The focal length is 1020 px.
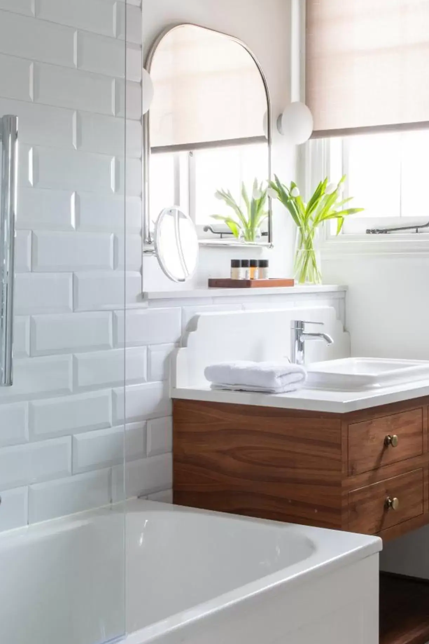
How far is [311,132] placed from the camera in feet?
12.3

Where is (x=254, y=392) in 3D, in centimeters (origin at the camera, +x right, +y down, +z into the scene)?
(11, 19, 280)

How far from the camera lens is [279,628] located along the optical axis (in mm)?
2016

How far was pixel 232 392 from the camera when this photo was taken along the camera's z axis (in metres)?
2.83

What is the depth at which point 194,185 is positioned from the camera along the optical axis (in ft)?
10.4

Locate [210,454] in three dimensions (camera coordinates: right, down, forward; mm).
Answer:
(-11, 370, 2882)

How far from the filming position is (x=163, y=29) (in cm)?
305

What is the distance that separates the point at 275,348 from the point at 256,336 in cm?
12

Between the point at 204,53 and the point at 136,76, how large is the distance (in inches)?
32.9

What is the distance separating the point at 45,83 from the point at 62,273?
0.33m

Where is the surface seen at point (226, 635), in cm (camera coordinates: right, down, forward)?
(2, 57, 188)

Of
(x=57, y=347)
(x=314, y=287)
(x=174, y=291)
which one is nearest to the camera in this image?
(x=57, y=347)

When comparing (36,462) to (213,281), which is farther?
(213,281)

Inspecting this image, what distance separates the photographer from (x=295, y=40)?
148 inches

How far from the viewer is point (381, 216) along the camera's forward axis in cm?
370

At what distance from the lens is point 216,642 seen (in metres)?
1.86

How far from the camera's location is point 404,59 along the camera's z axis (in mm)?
3554

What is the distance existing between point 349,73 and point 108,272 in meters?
2.08

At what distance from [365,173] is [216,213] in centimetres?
73

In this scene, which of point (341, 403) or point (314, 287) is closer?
point (341, 403)

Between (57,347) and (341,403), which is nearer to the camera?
(57,347)

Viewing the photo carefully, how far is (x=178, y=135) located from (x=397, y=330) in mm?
1084

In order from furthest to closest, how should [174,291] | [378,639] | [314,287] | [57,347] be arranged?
[314,287] > [174,291] > [378,639] > [57,347]
